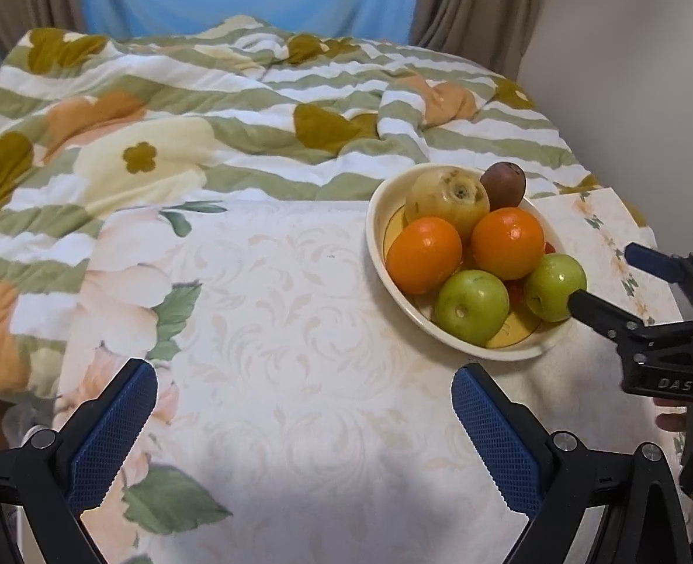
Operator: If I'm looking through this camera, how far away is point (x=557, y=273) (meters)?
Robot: Looks like 0.240 meters.
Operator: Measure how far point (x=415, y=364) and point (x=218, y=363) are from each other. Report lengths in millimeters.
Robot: 138 millimeters or so.
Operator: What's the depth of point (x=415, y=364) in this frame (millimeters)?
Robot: Depth: 253 millimeters.
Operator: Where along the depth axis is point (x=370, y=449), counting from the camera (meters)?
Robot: It's roughly 0.216 meters from the lens.
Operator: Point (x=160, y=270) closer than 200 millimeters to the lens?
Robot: No
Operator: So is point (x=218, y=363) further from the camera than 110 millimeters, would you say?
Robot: Yes
